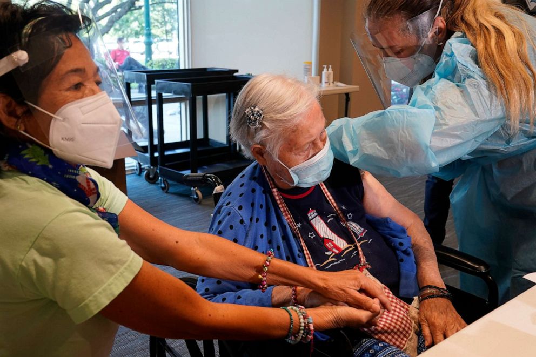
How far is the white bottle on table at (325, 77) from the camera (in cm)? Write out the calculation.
Endpoints: (325, 64), (325, 86)
Physical span ≈ 20.1 cm
Apparent span = 86 - 64 = 22 px
Focal length ≈ 500 px
Depth = focal length · physical span / apparent span = 500 · 20.1 / 22 = 456.8 cm
